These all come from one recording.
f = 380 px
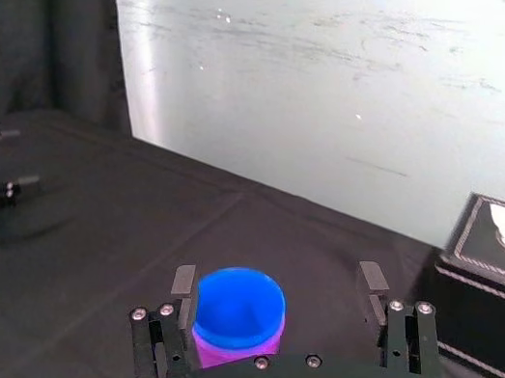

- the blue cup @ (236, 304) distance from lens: 26 cm
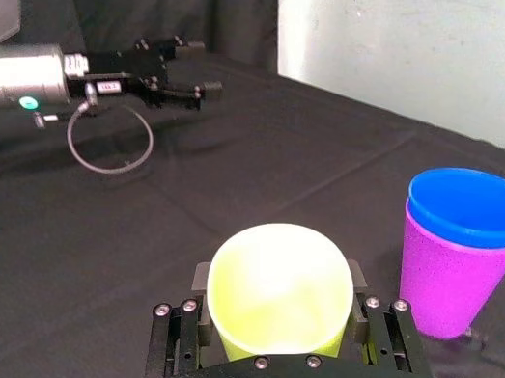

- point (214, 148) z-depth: 47 cm
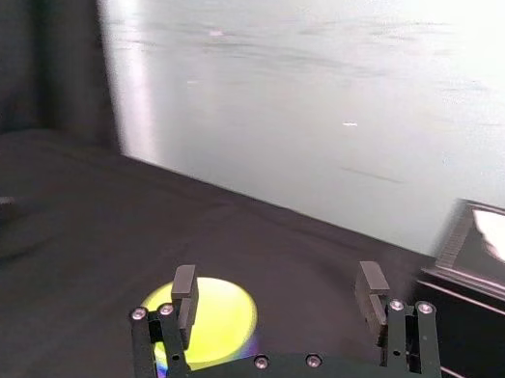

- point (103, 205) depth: 54 cm
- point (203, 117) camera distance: 92 cm
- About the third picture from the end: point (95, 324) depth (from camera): 34 cm
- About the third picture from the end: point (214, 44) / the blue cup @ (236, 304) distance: 72 cm
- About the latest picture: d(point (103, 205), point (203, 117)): 44 cm
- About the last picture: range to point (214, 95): 87 cm
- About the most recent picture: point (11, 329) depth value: 34 cm
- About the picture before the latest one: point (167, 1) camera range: 80 cm
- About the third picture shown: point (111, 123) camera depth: 94 cm
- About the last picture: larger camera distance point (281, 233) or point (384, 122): point (384, 122)
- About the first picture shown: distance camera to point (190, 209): 50 cm
